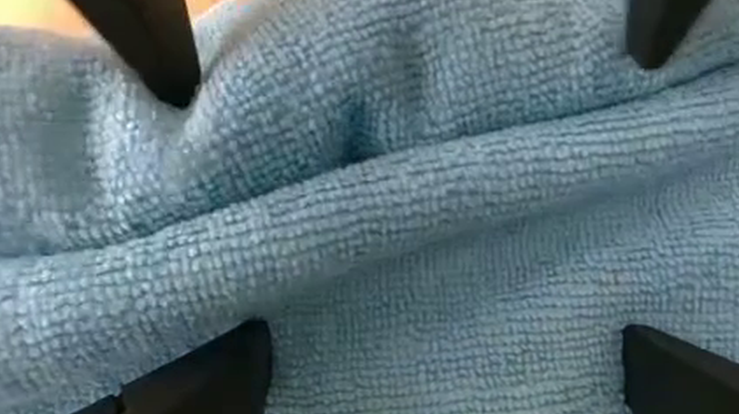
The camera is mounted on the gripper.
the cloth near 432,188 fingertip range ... 1.3 in
